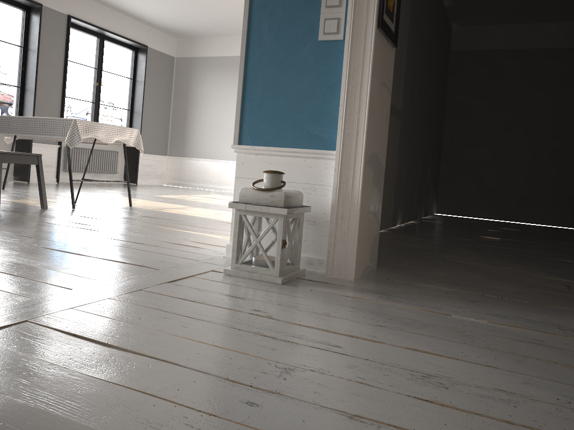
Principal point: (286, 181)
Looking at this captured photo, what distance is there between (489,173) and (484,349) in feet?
22.0

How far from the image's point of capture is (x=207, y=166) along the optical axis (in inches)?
385

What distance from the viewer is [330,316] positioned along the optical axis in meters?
1.68

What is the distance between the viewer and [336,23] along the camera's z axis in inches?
92.9

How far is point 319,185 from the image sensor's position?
7.87 ft

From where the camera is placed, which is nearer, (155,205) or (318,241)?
(318,241)

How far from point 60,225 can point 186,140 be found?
22.4ft

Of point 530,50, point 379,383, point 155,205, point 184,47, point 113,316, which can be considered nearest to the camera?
point 379,383

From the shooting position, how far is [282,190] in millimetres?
2264

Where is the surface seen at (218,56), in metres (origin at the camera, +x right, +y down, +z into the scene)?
(-1.33, -2.44, 9.71)

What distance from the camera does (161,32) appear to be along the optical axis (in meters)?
9.69

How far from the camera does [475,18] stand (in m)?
7.41

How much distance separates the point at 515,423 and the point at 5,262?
1.97 m

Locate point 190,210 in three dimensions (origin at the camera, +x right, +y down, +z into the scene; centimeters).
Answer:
(-98, 30, 506)

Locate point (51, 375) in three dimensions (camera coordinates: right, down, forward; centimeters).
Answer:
(-51, 42, 107)

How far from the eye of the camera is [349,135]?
2.31 metres

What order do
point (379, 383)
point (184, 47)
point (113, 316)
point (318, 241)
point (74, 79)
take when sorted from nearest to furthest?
1. point (379, 383)
2. point (113, 316)
3. point (318, 241)
4. point (184, 47)
5. point (74, 79)

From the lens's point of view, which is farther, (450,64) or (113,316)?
(450,64)

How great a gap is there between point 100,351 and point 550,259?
11.0ft

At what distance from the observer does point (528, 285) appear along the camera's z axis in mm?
2521

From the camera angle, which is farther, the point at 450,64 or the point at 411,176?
the point at 450,64

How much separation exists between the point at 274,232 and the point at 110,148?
7685 millimetres

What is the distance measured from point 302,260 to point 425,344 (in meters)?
1.00
